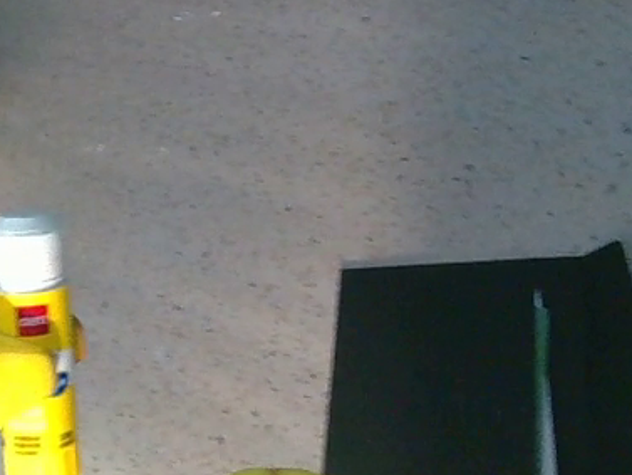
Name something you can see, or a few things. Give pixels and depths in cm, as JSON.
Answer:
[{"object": "letter", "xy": [545, 420], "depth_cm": 30.4}]

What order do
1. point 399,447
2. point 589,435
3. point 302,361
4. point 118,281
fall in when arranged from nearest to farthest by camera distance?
point 589,435 < point 399,447 < point 302,361 < point 118,281

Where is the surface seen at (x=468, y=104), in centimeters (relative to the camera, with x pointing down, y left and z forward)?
(-7.5, -8.5, 38.1)

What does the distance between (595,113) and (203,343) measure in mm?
253

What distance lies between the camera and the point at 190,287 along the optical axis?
1.373 ft

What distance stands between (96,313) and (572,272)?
30.4 cm

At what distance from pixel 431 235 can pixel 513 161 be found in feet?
0.19

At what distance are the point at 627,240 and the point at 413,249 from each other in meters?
0.10

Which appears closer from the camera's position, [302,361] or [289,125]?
[302,361]

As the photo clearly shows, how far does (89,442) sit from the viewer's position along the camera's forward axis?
0.41m

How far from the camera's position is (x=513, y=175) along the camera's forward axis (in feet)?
1.17

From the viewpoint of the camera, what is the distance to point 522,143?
35.9 cm

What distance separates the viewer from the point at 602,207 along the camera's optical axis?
1.083 feet

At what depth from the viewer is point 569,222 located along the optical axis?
13.16 inches

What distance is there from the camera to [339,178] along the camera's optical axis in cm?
40.0

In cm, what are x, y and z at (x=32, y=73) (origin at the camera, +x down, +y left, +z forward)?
(-14.9, 25.6, 57.8)

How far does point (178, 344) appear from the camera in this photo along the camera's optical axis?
1.334 feet

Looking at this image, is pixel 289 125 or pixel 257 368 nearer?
pixel 257 368
